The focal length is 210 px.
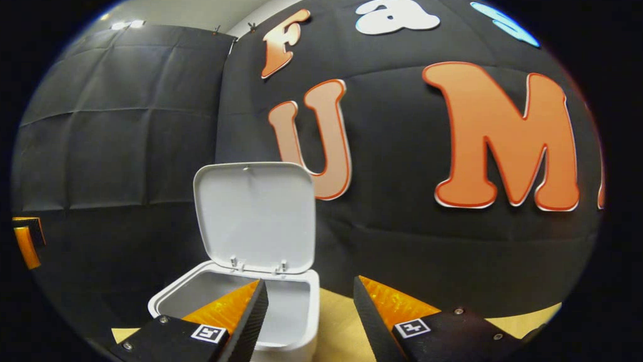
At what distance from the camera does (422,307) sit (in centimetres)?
8.1

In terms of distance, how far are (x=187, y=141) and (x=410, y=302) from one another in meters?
0.82

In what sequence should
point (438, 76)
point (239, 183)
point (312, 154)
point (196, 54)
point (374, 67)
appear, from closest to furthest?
point (239, 183), point (438, 76), point (374, 67), point (312, 154), point (196, 54)

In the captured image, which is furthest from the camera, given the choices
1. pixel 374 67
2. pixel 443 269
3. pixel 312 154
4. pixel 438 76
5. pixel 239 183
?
pixel 312 154

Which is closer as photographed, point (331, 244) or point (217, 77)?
point (331, 244)

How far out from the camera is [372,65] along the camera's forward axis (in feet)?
1.25

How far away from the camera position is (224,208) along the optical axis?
27.2 centimetres

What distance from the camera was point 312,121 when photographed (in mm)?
481

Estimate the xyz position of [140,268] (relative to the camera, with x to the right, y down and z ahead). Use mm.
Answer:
(-765, 414, 506)

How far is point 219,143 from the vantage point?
2.558 ft

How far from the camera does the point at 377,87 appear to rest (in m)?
0.38

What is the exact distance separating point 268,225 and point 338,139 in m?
0.27

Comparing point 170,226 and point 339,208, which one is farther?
point 170,226

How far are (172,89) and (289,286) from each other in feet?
2.79

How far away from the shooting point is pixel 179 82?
0.56 metres

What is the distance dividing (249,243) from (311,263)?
10.6cm

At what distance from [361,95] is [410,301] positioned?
435mm

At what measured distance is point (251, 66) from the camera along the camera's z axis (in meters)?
0.63

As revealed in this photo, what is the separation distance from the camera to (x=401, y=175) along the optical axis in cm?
38.1

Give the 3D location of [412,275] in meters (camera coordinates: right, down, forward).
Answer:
(0.218, 0.240, 0.382)

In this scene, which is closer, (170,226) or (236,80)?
(170,226)

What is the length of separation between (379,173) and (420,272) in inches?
10.61

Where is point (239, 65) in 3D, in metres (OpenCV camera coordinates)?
(-0.330, -0.572, 0.674)
